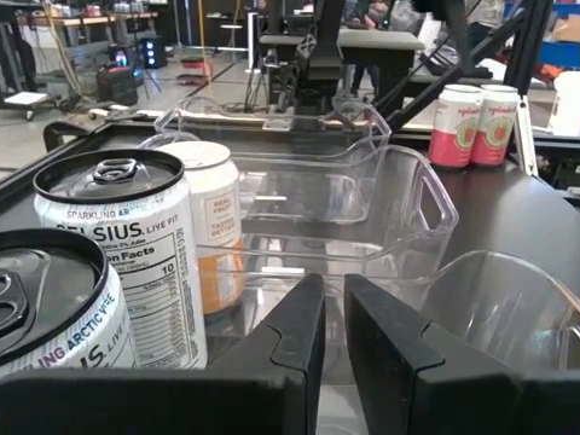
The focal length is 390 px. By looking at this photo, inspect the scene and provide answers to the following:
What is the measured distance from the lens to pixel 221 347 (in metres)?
0.274

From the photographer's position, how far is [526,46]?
63.5 centimetres

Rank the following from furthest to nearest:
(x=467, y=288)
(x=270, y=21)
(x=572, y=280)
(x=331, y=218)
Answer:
(x=270, y=21)
(x=331, y=218)
(x=572, y=280)
(x=467, y=288)

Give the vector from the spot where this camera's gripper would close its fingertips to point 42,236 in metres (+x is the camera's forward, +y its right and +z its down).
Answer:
(0.005, -0.085, -0.015)

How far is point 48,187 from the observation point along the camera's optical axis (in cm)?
15.1

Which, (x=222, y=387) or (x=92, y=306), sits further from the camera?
(x=92, y=306)

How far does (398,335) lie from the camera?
2.64 inches

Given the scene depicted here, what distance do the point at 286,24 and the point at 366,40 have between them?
0.768 ft

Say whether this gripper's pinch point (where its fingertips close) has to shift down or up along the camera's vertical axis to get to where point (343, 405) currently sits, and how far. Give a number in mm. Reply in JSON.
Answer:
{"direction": "down", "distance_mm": 94}

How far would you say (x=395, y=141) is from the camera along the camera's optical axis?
70.7cm

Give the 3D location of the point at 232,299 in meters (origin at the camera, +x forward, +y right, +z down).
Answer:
(0.294, -0.043, 0.061)

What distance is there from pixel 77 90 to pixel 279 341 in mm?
4008

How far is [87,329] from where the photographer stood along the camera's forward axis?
0.315ft

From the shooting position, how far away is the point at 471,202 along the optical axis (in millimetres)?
503

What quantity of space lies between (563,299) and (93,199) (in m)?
0.204

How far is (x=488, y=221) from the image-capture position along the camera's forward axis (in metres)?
0.459

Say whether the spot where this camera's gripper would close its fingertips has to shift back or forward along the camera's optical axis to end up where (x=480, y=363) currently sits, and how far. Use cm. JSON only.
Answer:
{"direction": "back", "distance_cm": 5.2}

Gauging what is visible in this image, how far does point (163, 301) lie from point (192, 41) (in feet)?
16.081

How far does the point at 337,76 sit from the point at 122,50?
366.9 centimetres

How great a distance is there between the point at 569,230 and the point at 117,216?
49.1cm

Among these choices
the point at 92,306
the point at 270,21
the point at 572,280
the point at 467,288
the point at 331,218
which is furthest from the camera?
the point at 270,21

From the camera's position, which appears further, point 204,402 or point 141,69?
point 141,69

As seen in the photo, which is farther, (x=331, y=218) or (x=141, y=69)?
(x=141, y=69)

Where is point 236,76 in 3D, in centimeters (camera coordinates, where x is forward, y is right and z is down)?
(400.8, -54.3, -143.0)

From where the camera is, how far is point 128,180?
0.516 ft

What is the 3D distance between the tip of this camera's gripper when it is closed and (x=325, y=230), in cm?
31.8

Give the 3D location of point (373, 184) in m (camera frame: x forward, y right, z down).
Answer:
(0.421, 0.091, -0.036)
